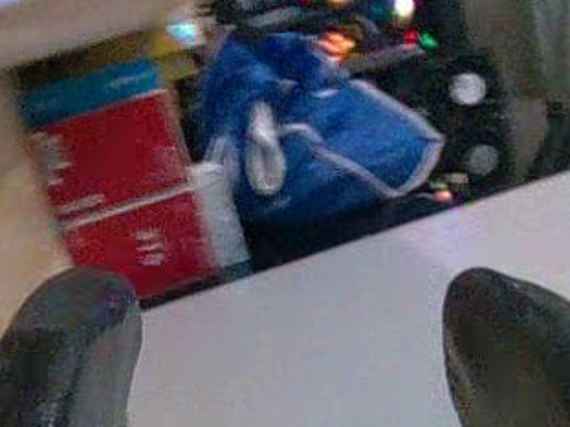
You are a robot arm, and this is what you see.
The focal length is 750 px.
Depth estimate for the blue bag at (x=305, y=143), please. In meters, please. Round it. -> 0.86
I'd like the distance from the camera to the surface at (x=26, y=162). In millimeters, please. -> 733
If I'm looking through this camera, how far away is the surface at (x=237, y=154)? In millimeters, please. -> 843
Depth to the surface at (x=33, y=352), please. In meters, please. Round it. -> 0.07
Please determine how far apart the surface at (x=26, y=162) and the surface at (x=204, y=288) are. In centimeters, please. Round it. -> 23
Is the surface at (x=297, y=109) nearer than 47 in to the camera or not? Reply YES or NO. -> YES
